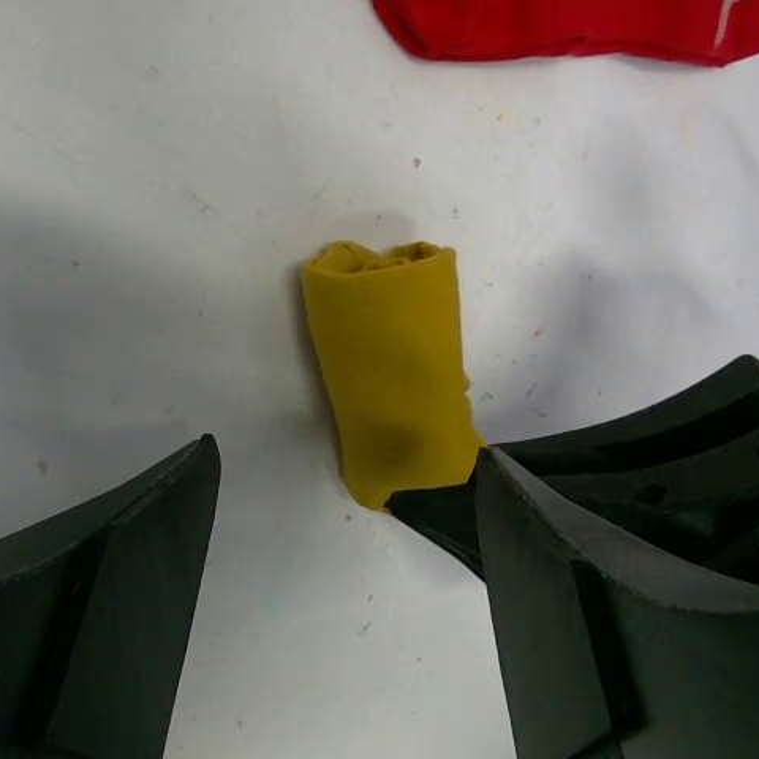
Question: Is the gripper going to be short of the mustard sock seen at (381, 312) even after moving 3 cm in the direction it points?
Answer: yes

